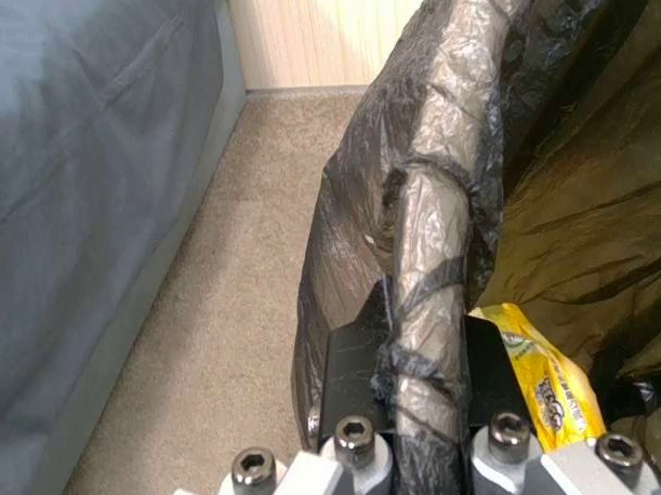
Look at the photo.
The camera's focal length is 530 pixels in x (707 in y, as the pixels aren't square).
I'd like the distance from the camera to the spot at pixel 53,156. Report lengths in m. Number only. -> 0.487
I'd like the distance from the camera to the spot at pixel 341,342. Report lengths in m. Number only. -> 0.130
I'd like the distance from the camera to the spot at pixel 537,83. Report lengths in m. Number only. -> 0.159
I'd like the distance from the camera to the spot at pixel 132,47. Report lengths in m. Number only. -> 0.600
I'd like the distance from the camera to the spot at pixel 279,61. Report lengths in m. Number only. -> 0.978
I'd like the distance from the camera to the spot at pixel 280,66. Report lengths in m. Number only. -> 0.982
